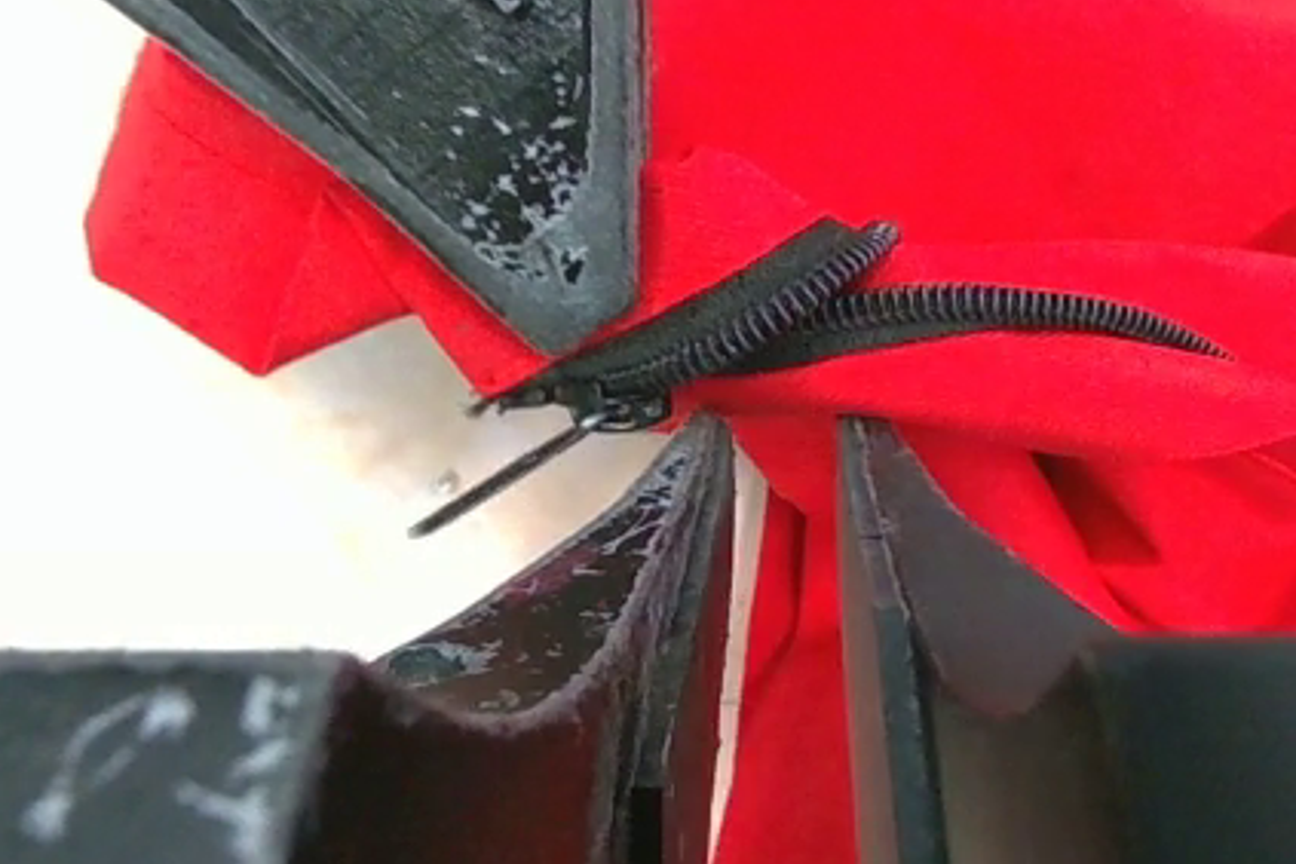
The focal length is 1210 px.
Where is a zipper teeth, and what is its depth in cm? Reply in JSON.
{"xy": [788, 310], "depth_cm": 13.0}
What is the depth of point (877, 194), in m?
0.230
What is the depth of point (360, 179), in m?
0.117
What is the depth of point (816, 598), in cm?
20.7
